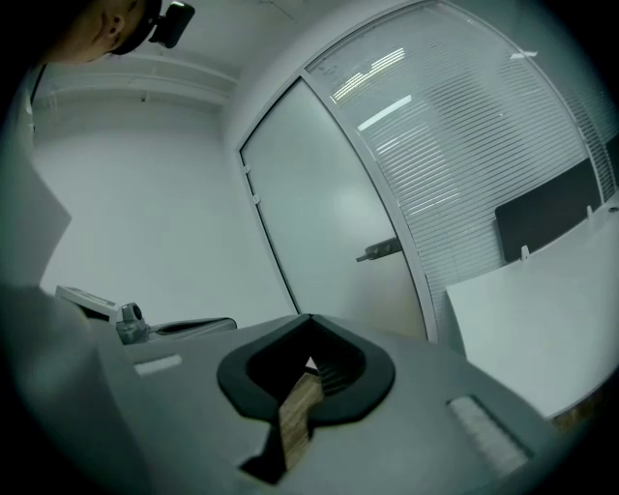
Pixel (187, 274) appears at a camera distance of eighty-eight centimetres.
In this image, the depth of pixel (360, 123) is roughly sixty centimetres.
The depth gap between pixel (305, 187) and the farther pixel (219, 148) is forty-nine centimetres.
From the lens, pixel (268, 119) is about ninety-six centimetres away.
